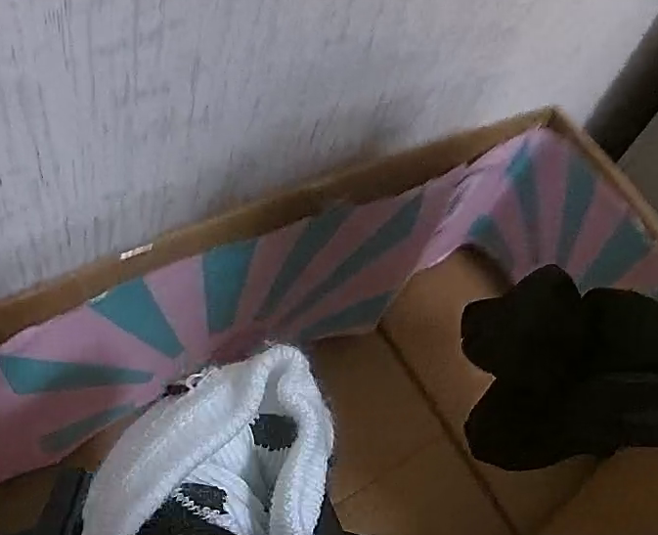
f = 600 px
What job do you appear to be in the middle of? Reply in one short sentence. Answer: I seem to be moving bundled fabric items, perhaps socks, into or out of a box.
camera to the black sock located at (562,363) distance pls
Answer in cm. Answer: 17.2
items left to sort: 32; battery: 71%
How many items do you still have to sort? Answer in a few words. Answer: 32 items left
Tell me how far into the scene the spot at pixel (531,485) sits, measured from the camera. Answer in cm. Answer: 30.8
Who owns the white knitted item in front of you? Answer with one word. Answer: Unknown
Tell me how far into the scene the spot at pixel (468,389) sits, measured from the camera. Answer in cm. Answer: 33.1
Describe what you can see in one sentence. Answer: A white knitted item with dark patches and a black bundle are at an open cardboard box lined with pink and teal striped paper, next to a pale streaked surface.
